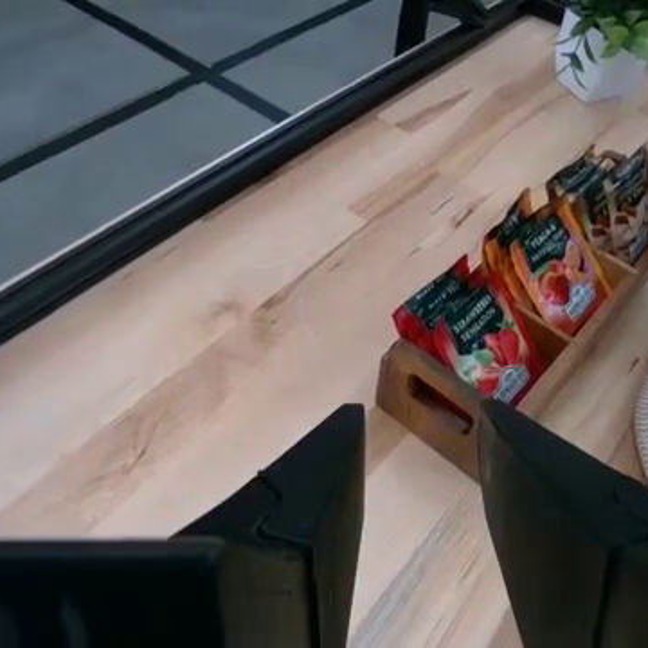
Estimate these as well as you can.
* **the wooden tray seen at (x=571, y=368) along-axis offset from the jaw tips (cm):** 21.7
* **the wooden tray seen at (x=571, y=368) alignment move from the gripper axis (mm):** right 106 / down 82
